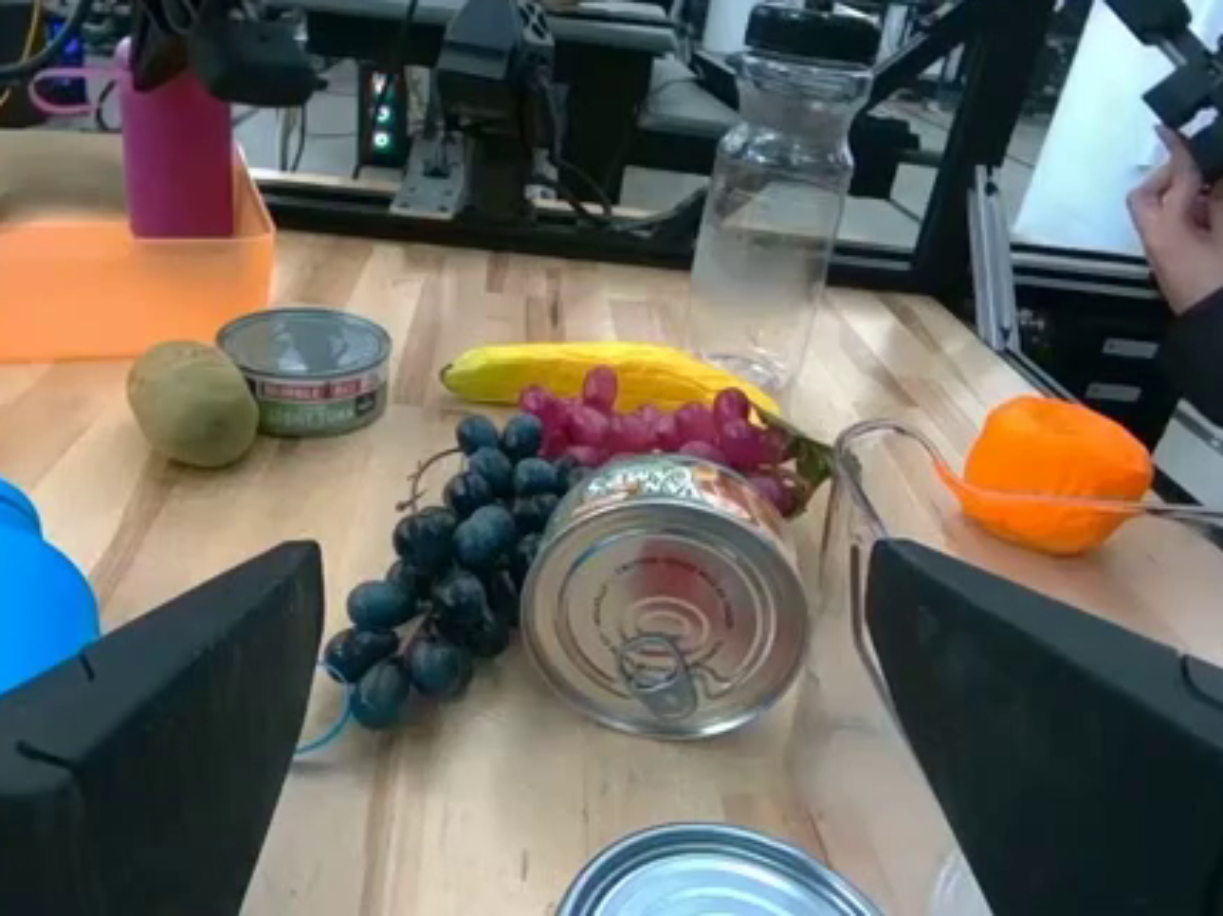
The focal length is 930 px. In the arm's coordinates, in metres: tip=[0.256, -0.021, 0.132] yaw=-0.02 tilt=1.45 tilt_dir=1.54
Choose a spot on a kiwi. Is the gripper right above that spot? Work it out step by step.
Kiwi: at (189, 393)
Where the gripper would land: below the picture
Offset right in the picture ≈ -0.139 m
Offset up in the picture ≈ 0.261 m
Picture right, in the arm's axes = (cos(yaw), sin(yaw)) = (cos(-0.02), sin(-0.02)) = (1.000, -0.020)
Picture up, in the arm's axes = (-sin(yaw), cos(yaw)) = (0.020, 1.000)
Move = offset right × picture right + offset up × picture up = -0.139 × (1.000, -0.020) + 0.261 × (0.020, 1.000) = (-0.134, 0.264) m
Target = tip + move = (0.256, -0.021) + (-0.134, 0.264) = (0.122, 0.243) m
Distance to move = √((-0.134)² + 0.264²) = 0.296 m
Lined up (within 0.02 m)? 0.296 ≥ 0.02, so no
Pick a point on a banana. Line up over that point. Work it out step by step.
Banana: at (664, 376)
Where the gripper would land: below the picture
Offset right in the picture ≈ 0.074 m
Offset up in the picture ≈ 0.335 m
Picture right, in the arm's axes = (cos(yaw), sin(yaw)) = (cos(-0.02), sin(-0.02)) = (1.000, -0.020)
Picture up, in the arm's axes = (-sin(yaw), cos(yaw)) = (0.020, 1.000)
Move = offset right × picture right + offset up × picture up = 0.074 × (1.000, -0.020) + 0.335 × (0.020, 1.000) = (0.081, 0.334) m
Target = tip + move = (0.256, -0.021) + (0.081, 0.334) = (0.337, 0.313) m
Distance to move = √(0.081² + 0.334²) = 0.344 m
Lined up to begin with (within 0.02 m)? 0.344 ≥ 0.02, so no
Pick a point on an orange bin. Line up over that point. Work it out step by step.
Orange bin: at (32, 280)
Where the gripper would land: below the picture
Offset right in the picture ≈ -0.246 m
Offset up in the picture ≈ 0.348 m
Picture right, in the arm's axes = (cos(yaw), sin(yaw)) = (cos(-0.02), sin(-0.02)) = (1.000, -0.020)
Picture up, in the arm's axes = (-sin(yaw), cos(yaw)) = (0.020, 1.000)
Move = offset right × picture right + offset up × picture up = -0.246 × (1.000, -0.020) + 0.348 × (0.020, 1.000) = (-0.239, 0.353) m
Target = tip + move = (0.256, -0.021) + (-0.239, 0.353) = (0.017, 0.332) m
Distance to move = √((-0.239)² + 0.353²) = 0.426 m
Lined up to begin with (within 0.02 m)? 0.426 ≥ 0.02, so no
